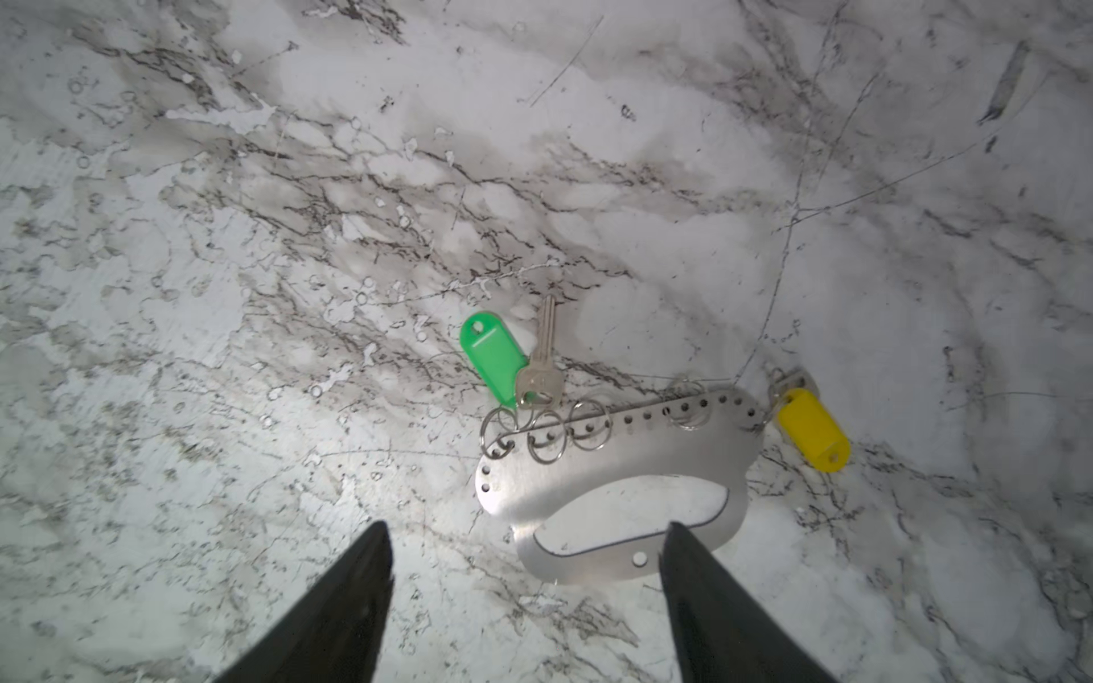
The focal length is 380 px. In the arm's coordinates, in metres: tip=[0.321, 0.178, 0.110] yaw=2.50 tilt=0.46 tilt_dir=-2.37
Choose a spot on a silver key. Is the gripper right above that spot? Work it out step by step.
Silver key: pixel (541, 380)
Going straight down, the gripper lands at: (510, 431)
Offset right in the picture ≈ 0.016 m
Offset up in the picture ≈ 0.024 m
Picture right, in the arm's axes = (cos(yaw), sin(yaw)) = (cos(2.50), sin(2.50)) = (-0.801, 0.598)
Picture up, in the arm's axes = (-sin(yaw), cos(yaw)) = (-0.598, -0.801)
Move = offset right · picture right + offset up · picture up = 0.016 · (-0.801, 0.598) + 0.024 · (-0.598, -0.801) = (-0.027, -0.010) m
Goal = tip + move = (0.321, 0.178) + (-0.027, -0.010) = (0.294, 0.168) m
Distance to move = √((-0.027)² + (-0.010)²) = 0.029 m
Lined up (within 0.02 m)? 0.029 ≥ 0.02, so no
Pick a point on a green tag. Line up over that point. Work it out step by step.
Green tag: pixel (487, 342)
Going straight down, the gripper lands at: (510, 431)
Offset right in the picture ≈ -0.010 m
Offset up in the picture ≈ 0.042 m
Picture right, in the arm's axes = (cos(yaw), sin(yaw)) = (cos(2.50), sin(2.50)) = (-0.801, 0.598)
Picture up, in the arm's axes = (-sin(yaw), cos(yaw)) = (-0.598, -0.801)
Move = offset right · picture right + offset up · picture up = -0.010 · (-0.801, 0.598) + 0.042 · (-0.598, -0.801) = (-0.017, -0.040) m
Goal = tip + move = (0.321, 0.178) + (-0.017, -0.040) = (0.304, 0.138) m
Distance to move = √((-0.017)² + (-0.040)²) = 0.043 m
Lined up before the move (within 0.02 m)? 0.043 ≥ 0.02, so no
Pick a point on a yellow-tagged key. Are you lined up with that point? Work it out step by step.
Yellow-tagged key: pixel (806, 420)
Going straight down, the gripper lands at: (510, 431)
Offset right in the picture ≈ 0.153 m
Offset up in the picture ≈ 0.003 m
Picture right, in the arm's axes = (cos(yaw), sin(yaw)) = (cos(2.50), sin(2.50)) = (-0.801, 0.598)
Picture up, in the arm's axes = (-sin(yaw), cos(yaw)) = (-0.598, -0.801)
Move = offset right · picture right + offset up · picture up = 0.153 · (-0.801, 0.598) + 0.003 · (-0.598, -0.801) = (-0.124, 0.089) m
Goal = tip + move = (0.321, 0.178) + (-0.124, 0.089) = (0.197, 0.267) m
Distance to move = √((-0.124)² + 0.089²) = 0.153 m
Lined up (within 0.02 m)? 0.153 ≥ 0.02, so no
